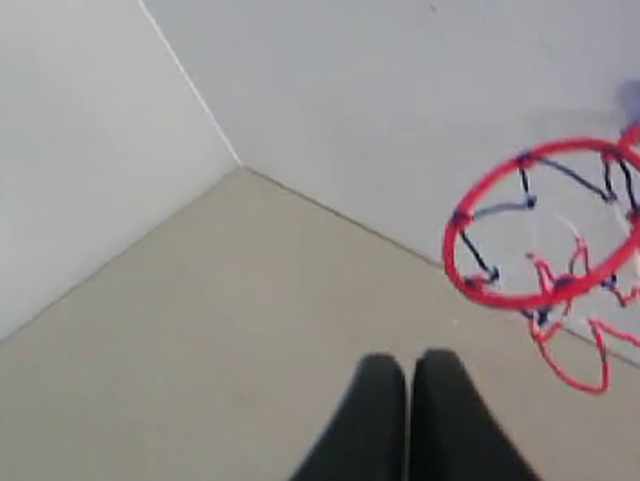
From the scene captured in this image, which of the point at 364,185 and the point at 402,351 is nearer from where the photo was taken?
the point at 402,351

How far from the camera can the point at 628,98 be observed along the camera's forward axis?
0.41m

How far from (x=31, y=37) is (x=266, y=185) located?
1.000 ft

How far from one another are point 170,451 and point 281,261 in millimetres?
236

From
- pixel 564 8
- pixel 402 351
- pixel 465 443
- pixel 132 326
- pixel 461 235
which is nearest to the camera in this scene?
pixel 465 443

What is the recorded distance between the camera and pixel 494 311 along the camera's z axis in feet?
2.33

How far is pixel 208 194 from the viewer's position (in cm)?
114.8

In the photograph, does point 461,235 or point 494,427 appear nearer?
point 494,427

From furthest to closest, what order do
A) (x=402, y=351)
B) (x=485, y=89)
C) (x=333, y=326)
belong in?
(x=333, y=326) > (x=402, y=351) > (x=485, y=89)

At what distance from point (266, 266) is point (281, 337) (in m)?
0.13

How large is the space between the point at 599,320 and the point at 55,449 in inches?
20.33

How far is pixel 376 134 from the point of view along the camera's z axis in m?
0.70

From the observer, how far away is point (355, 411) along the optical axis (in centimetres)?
9.9

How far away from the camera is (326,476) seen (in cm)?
8.6

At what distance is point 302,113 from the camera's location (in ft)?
2.68

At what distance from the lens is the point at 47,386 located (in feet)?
3.12

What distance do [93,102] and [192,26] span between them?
0.598ft

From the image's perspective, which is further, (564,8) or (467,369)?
(467,369)

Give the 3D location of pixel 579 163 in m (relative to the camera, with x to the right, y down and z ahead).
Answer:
(0.129, -0.038, 0.431)

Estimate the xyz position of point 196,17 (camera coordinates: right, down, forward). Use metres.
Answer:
(-0.122, -0.222, 0.892)

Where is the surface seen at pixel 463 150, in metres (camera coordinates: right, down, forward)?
(0.097, -0.060, 0.594)

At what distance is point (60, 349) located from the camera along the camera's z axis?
998 millimetres

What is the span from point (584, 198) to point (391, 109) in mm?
230
